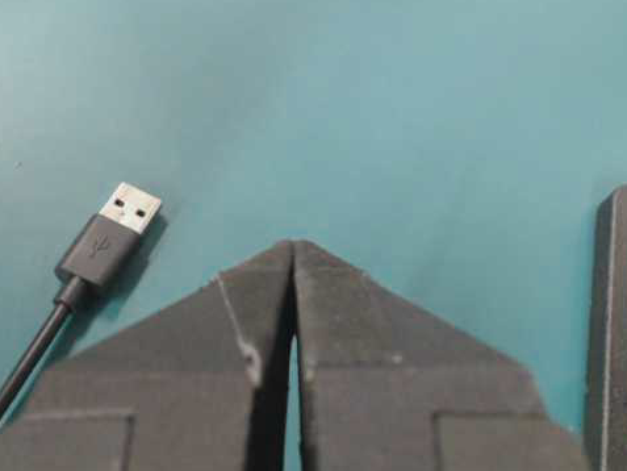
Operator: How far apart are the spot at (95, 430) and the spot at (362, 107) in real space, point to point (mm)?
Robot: Approx. 196 mm.
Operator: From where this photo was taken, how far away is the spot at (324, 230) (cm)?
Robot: Approx. 23.1 cm.
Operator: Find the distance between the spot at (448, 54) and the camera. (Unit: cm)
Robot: Approx. 27.9 cm.
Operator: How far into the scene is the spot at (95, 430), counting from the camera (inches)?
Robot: Approx. 2.9 in.
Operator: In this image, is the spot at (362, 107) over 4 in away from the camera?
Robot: Yes.
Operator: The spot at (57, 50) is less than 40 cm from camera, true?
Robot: Yes.
